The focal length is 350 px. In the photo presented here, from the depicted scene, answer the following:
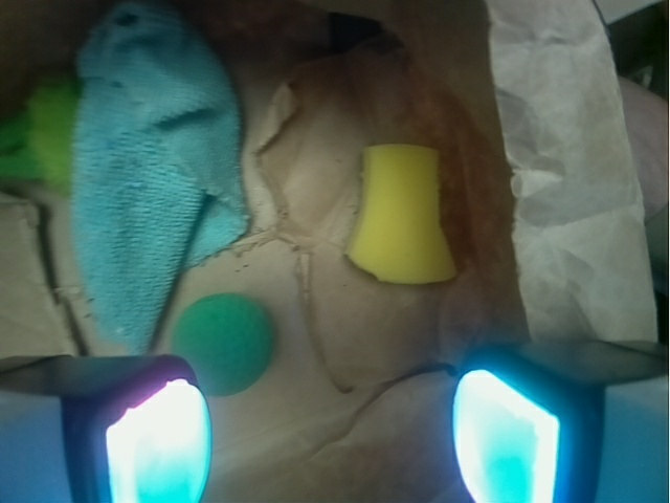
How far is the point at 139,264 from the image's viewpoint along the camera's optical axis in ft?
0.41

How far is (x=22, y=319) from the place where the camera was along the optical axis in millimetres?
137

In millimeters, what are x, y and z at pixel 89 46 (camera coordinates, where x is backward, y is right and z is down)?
(-103, -74, -67)

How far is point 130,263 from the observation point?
0.407 feet

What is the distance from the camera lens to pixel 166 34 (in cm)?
10.8

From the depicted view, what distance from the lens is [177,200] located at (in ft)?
0.41

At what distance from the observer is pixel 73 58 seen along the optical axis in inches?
4.20

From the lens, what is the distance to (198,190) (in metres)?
0.12

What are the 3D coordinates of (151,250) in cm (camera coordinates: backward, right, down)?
(-12.6, -6.1, -0.2)

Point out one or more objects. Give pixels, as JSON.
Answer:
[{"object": "teal cloth", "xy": [148, 177]}, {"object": "green sponge", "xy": [222, 343]}]

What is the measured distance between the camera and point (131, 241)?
0.12 m

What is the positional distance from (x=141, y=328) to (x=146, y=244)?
34 mm
